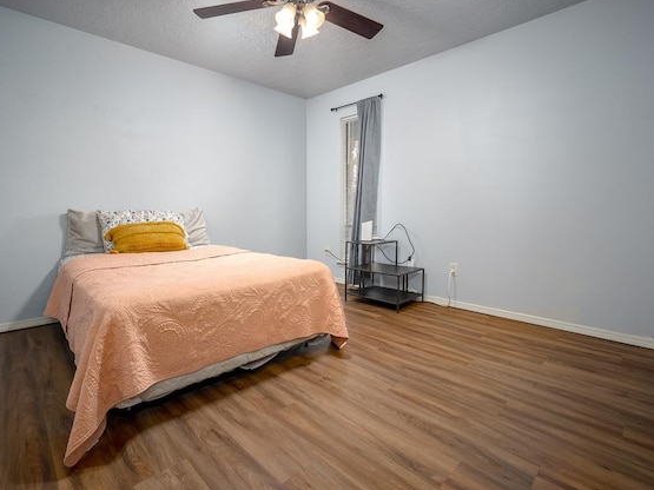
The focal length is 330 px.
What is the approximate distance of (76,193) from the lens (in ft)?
9.24

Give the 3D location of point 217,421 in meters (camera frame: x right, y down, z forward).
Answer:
(-0.53, 0.84, 1.56)

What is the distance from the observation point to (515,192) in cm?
297

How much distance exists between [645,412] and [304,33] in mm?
2779

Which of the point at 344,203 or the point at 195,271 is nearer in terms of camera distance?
the point at 195,271

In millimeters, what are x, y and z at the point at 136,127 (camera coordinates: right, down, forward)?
(-1853, -1134, 3130)

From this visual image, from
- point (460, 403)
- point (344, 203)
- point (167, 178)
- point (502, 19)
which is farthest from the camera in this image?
point (344, 203)

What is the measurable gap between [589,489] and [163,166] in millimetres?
3754

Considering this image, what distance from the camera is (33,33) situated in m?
2.55

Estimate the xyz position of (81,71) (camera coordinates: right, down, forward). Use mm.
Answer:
(-2141, -1515, 2797)

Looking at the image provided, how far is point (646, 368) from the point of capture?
2.15m

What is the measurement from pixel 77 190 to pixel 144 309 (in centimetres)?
204

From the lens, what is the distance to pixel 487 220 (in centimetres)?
315

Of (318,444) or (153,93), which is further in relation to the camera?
(153,93)

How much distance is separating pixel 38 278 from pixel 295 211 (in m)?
2.89

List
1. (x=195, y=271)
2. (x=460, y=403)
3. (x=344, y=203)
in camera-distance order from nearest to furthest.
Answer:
(x=460, y=403), (x=195, y=271), (x=344, y=203)

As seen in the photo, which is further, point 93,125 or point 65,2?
point 93,125

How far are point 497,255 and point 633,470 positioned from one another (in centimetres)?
197

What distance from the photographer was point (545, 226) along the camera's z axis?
283 centimetres

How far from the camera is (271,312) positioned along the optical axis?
2.02 m

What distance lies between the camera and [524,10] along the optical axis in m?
2.65

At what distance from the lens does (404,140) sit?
12.0 ft

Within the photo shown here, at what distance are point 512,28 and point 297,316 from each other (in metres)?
2.99
